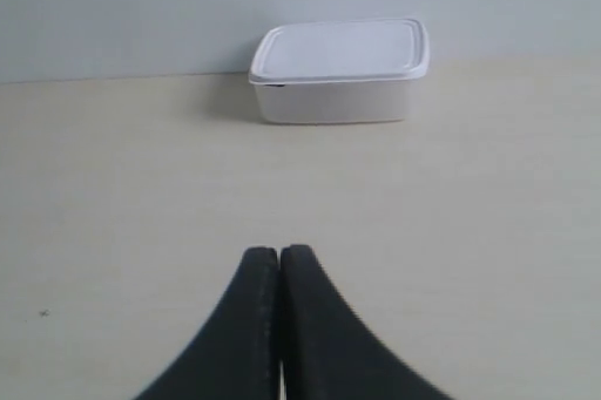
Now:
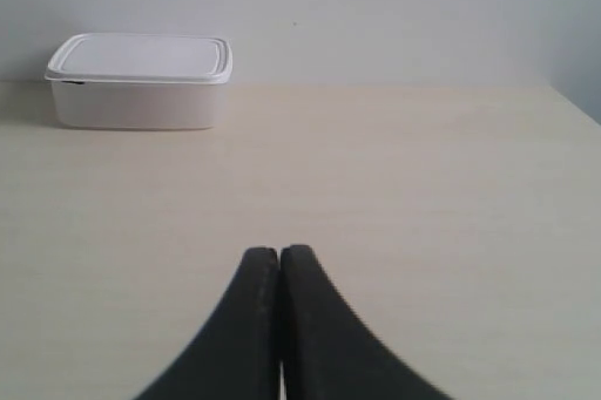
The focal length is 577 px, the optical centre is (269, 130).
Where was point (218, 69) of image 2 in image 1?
[415, 61]
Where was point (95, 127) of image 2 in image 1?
[296, 122]
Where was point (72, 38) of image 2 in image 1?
[269, 32]
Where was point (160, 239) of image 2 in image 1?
[369, 252]
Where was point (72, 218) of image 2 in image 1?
[286, 225]
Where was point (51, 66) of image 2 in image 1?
[253, 69]
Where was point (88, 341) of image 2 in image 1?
hidden
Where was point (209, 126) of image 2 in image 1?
[406, 117]
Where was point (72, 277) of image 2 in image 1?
hidden
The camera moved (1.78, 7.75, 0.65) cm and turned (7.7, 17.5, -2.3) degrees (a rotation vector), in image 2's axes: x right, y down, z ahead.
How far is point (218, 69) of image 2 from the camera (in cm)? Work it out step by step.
Same point in image 1: (415, 61)
Lens distortion: small
Corrected for the turn = (415, 61) rotated by (-7.7, -17.5, 2.3) degrees = (236, 143)
Shift in y = 143 - 69 = 74 px
Pixels from centre = 143 - 130 = 13 px
Depth = (focal length × move down - pixels from centre × move ahead) / shift = (577 × 7.75 - 13 × 0.65) / 74 = (4471.75 - 8.45) / 74 = 4463.3 / 74 = 60.3 cm
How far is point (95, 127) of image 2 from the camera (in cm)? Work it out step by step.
Same point in image 1: (296, 122)
Lens distortion: small
Corrected for the turn = (296, 122) rotated by (-7.7, -17.5, 2.3) degrees = (114, 199)
Shift in y = 199 - 127 = 72 px
Pixels from centre = 199 - 130 = 69 px
Depth = (focal length × move down - pixels from centre × move ahead) / shift = (577 × 7.75 - 69 × 0.65) / 72 = (4471.75 - 44.85) / 72 = 4426.9 / 72 = 61.5 cm
